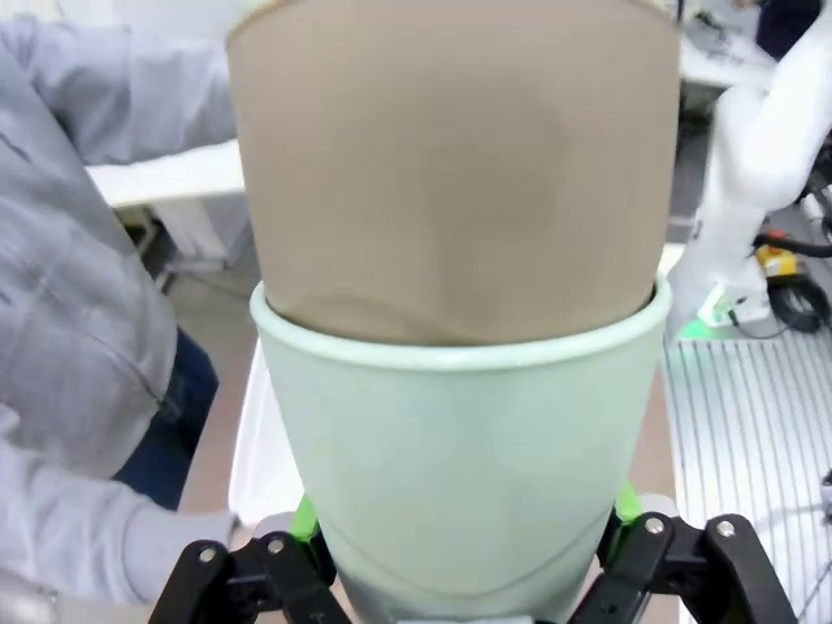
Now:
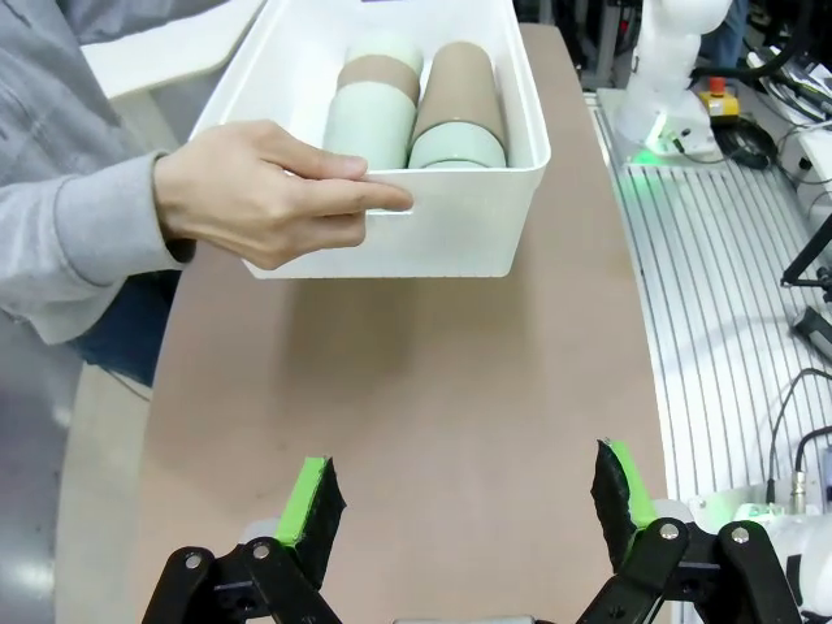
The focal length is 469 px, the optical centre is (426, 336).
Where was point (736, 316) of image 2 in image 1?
[773, 509]
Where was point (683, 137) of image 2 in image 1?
[738, 305]
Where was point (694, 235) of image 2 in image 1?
[740, 420]
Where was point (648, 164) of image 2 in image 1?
[699, 338]
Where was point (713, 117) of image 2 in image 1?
[769, 279]
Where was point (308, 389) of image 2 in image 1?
hidden
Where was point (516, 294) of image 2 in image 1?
hidden
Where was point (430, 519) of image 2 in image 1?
out of view
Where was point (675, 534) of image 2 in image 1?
on the gripper
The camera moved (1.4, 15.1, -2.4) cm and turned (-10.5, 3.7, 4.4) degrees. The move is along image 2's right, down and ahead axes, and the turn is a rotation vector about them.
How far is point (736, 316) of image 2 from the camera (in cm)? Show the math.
Match in image 1: (773, 509)
Lens distortion: too large to triangulate
Estimated depth ≈ 64.8 cm
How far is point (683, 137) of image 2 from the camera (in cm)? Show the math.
Match in image 1: (738, 305)
Lens distortion: too large to triangulate
Estimated depth ≈ 76.2 cm
